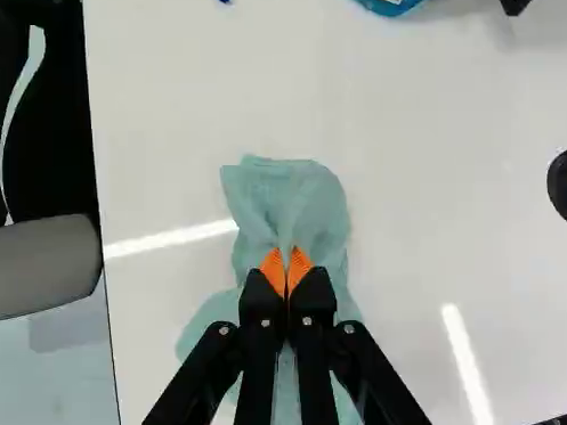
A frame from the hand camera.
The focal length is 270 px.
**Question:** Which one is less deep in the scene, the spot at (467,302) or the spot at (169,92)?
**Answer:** the spot at (467,302)

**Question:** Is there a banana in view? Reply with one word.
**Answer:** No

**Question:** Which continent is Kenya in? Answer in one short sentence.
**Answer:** Kenya is in Africa.

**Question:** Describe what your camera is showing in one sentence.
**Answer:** A black gripper with orange fingertips is over a crumpled teal cloth on a shiny white surface, with a few partly visible objects around the edges.

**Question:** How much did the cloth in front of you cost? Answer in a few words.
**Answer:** I can't tell from a photo.

